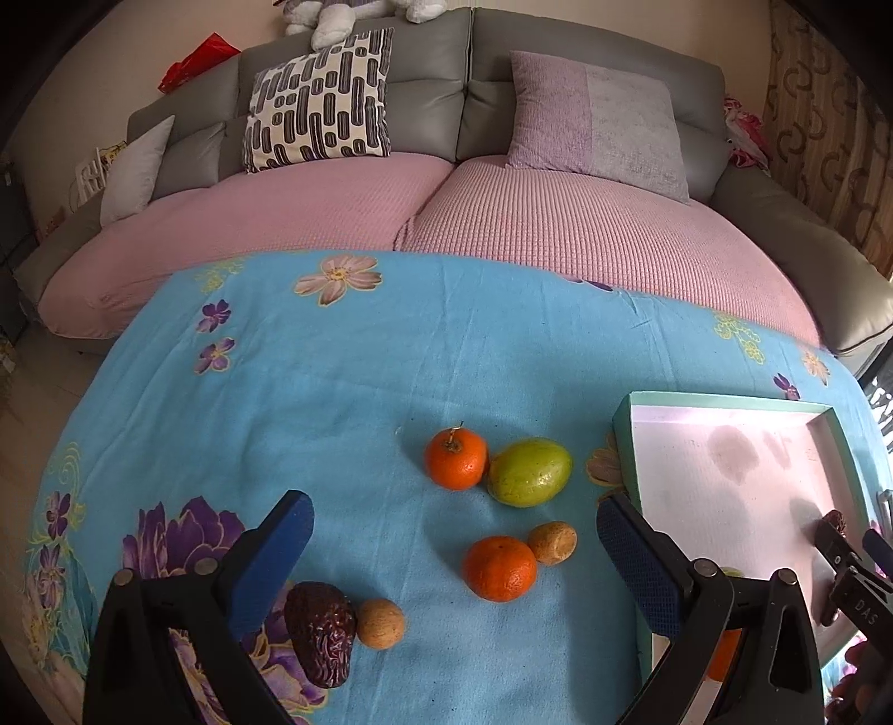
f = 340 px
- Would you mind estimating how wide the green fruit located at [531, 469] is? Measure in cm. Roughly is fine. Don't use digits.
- Four centimetres
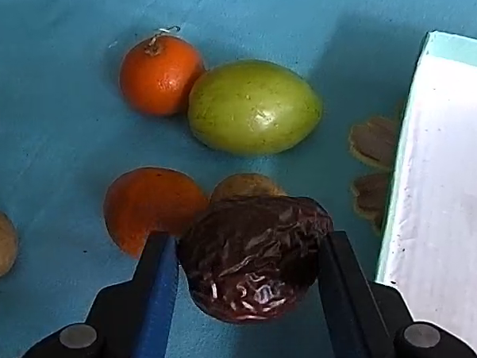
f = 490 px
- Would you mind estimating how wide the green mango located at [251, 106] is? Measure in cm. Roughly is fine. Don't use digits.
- Five centimetres
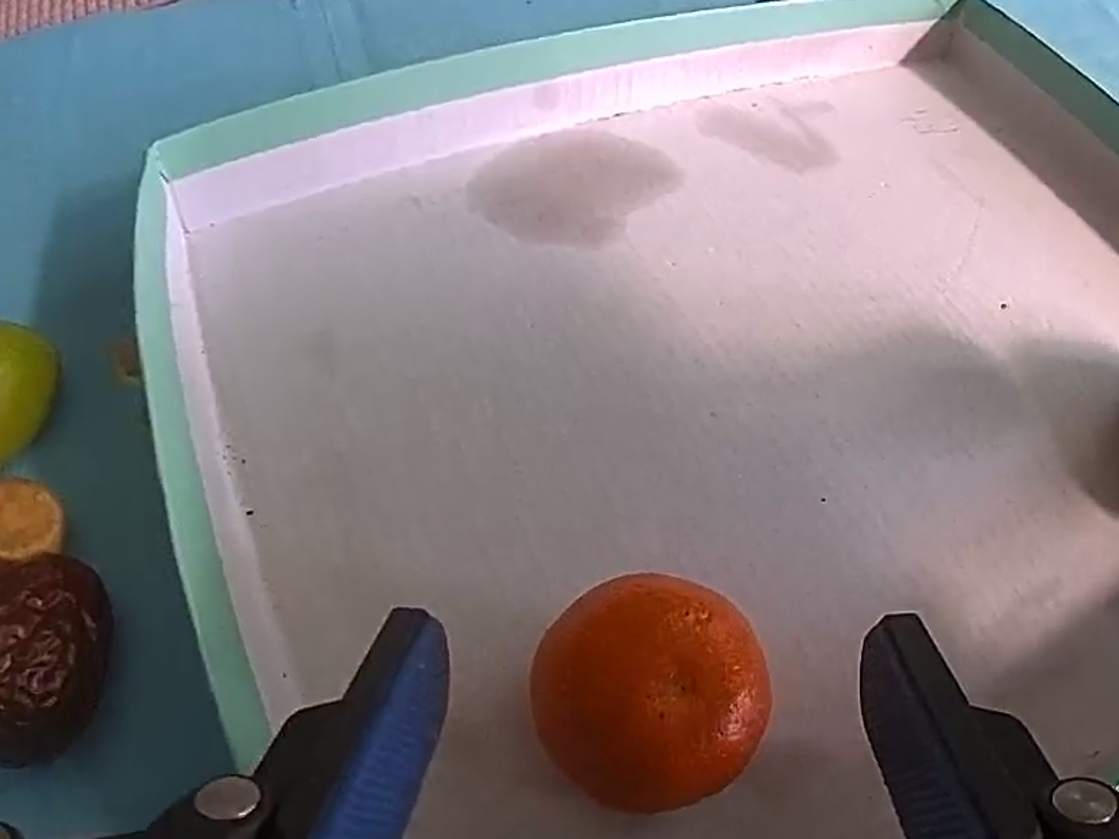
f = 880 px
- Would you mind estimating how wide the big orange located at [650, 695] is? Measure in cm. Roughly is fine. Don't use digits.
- Four centimetres
